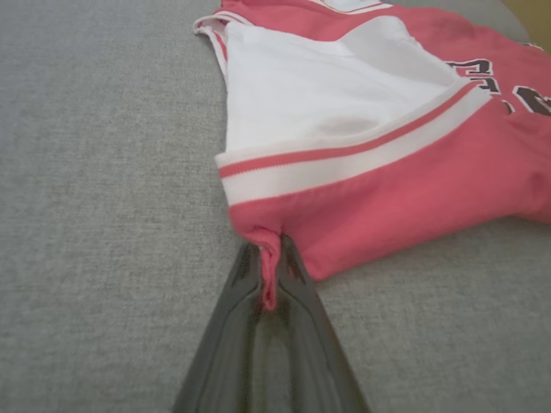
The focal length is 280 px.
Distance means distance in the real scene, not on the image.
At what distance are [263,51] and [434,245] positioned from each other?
130mm

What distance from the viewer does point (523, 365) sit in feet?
0.31

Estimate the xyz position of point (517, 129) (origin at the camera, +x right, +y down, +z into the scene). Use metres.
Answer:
(0.131, -0.042, 0.152)

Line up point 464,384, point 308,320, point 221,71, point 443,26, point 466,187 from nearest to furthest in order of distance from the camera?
point 308,320, point 464,384, point 466,187, point 221,71, point 443,26

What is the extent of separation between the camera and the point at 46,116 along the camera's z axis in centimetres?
11.6

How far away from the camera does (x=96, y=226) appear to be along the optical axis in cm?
9.3

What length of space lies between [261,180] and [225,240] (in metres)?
0.03

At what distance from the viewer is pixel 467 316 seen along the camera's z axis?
10.0 cm

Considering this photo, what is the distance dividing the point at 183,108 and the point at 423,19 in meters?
0.22

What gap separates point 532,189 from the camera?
11.1 centimetres

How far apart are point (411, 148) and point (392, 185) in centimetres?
2.1

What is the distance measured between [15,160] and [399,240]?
0.481 feet

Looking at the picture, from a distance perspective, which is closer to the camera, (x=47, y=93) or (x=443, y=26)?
(x=47, y=93)

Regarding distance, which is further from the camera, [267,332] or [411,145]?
[411,145]

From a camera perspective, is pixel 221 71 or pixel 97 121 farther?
pixel 221 71

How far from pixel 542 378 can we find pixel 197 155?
154mm

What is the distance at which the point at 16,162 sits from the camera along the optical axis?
0.10 metres

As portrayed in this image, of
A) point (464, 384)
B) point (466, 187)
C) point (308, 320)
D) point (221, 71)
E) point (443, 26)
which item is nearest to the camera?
point (308, 320)

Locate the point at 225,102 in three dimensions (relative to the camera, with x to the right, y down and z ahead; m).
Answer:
(-0.025, -0.052, 0.140)

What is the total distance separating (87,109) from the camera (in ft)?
0.40

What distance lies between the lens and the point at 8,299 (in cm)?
7.6

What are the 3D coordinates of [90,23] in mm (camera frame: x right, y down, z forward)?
(-114, -114, 169)

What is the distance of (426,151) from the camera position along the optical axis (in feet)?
0.39
